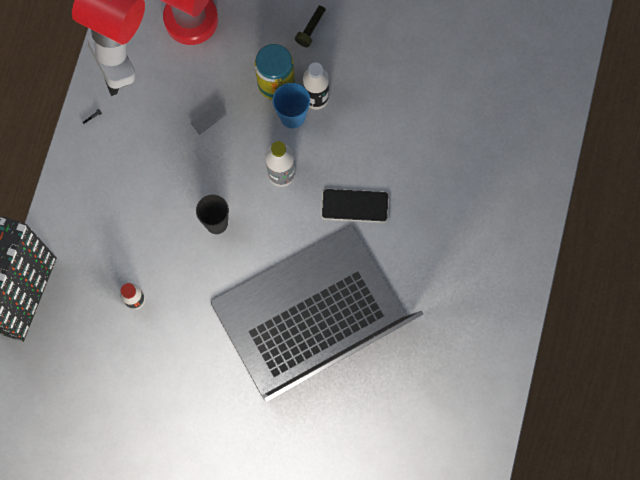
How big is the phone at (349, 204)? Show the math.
Actual span ≈ 14.1 cm
Endpoints: (322, 203), (388, 207)
Span in the image = sqrt((388 - 322)^2 + (207 - 203)^2) = 66 px
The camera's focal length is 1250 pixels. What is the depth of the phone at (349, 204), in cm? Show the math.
Depth = focal length * actual span / span in the image = 1250 * 14.1 / 66 = 267.0 cm
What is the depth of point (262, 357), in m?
2.60
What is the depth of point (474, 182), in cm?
270.1
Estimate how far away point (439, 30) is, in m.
2.79
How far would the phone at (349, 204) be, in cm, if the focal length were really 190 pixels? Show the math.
Depth = focal length * actual span / span in the image = 190 * 14.1 / 66 = 40.6 cm
